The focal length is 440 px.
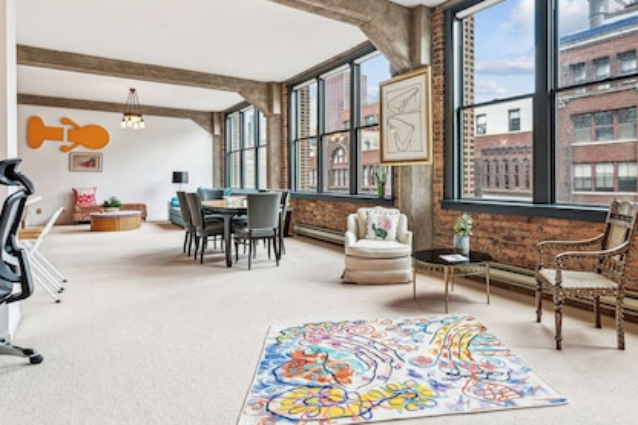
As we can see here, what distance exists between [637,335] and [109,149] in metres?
12.6

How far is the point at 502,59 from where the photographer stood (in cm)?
460

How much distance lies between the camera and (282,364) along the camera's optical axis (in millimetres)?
2865

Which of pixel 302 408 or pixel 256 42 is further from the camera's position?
pixel 256 42

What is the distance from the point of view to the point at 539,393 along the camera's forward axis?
89.6 inches

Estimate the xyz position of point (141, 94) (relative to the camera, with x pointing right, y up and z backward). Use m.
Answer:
(-4.27, 2.94, -11.35)

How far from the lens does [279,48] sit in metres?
7.18

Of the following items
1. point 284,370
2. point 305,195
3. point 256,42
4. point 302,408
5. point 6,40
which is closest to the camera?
point 302,408

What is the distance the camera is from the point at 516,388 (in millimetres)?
2350

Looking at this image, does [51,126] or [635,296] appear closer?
[635,296]

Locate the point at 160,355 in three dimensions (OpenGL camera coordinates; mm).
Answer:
(-1017, -928, -3157)

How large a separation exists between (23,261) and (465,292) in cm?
359

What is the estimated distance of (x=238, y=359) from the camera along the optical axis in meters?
3.00

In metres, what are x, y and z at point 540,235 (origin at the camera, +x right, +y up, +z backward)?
(2.15, -0.22, -4.03)

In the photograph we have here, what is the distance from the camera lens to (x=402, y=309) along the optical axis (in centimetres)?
389

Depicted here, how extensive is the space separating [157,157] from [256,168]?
3364 mm

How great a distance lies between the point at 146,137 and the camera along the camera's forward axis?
12.9 m

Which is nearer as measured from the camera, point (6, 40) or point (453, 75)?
point (6, 40)

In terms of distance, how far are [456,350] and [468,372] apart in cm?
32

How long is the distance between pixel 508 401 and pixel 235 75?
842 cm

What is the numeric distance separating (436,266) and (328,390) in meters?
1.60

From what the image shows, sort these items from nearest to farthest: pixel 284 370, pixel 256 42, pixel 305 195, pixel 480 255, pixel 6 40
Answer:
pixel 284 370
pixel 6 40
pixel 480 255
pixel 256 42
pixel 305 195

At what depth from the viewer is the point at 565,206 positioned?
3.89 metres
